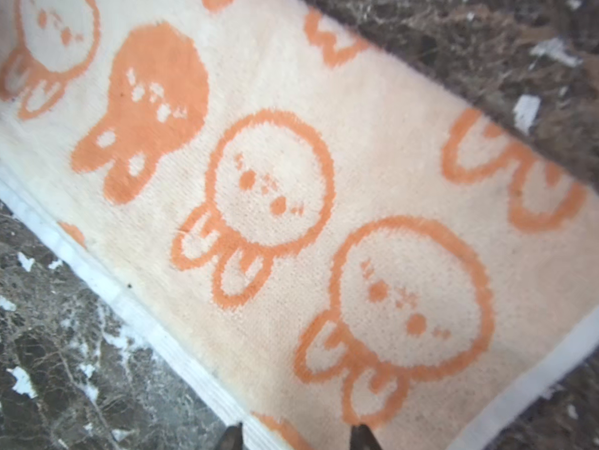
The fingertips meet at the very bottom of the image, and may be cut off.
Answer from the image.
how far do the fingers have to go forward to get to the pale orange-and-cream terry towel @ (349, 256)
Report lengths in centimeters. 3.6
Gripper-to-pale orange-and-cream terry towel alignment offset, please. Report lengths in centimeters. right by 1.9; up by 3.6
